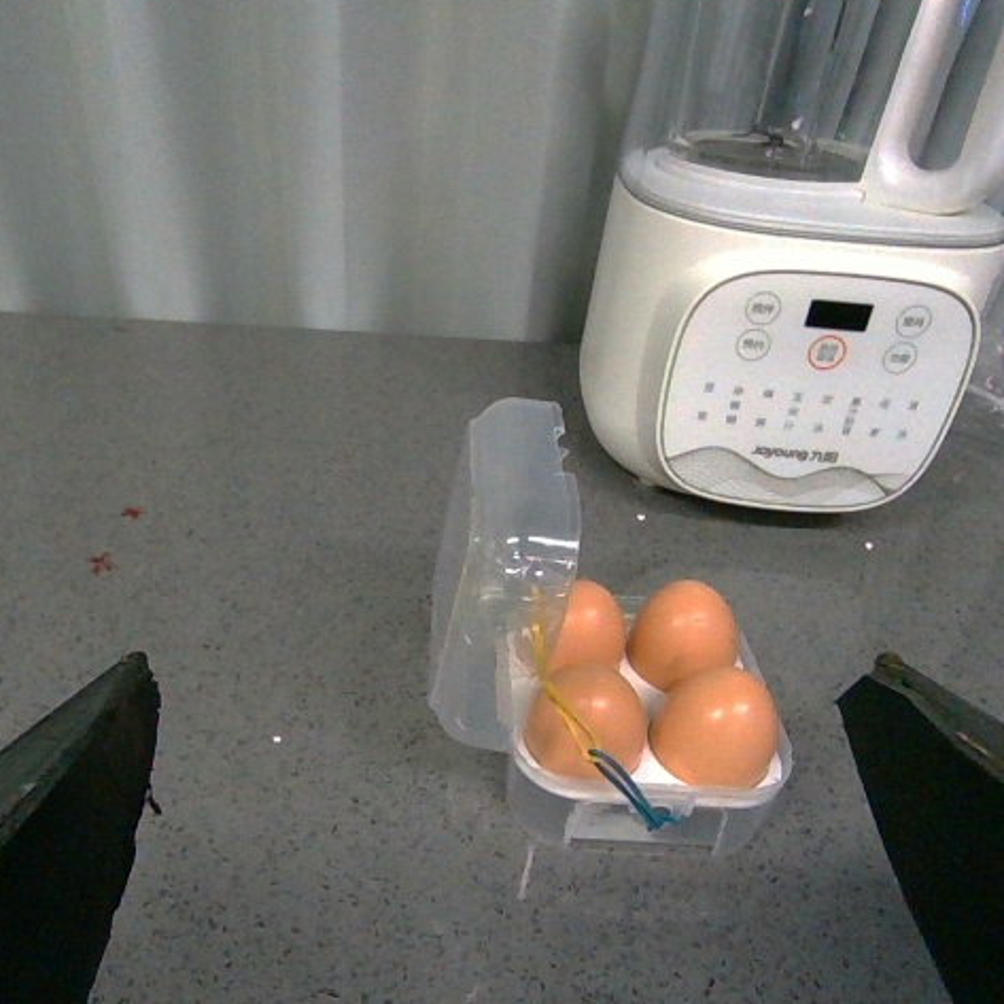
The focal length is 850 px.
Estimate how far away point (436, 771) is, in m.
0.327
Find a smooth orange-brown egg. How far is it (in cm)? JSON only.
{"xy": [599, 695], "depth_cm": 28.6}
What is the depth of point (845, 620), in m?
0.426
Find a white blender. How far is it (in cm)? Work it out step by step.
Location: (797, 277)
Edge pixels: (619, 178), (999, 267)
Apparent size = √((999 - 619)² + (267 - 178)²) = 390 px
Actual size ≈ 19.7 cm
Distance from the camera = focal length · actual size / apparent size = 850 · 19.7 / 390 = 42.9 cm
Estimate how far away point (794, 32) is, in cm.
48.1
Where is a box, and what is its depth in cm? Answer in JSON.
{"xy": [514, 548], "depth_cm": 24.4}
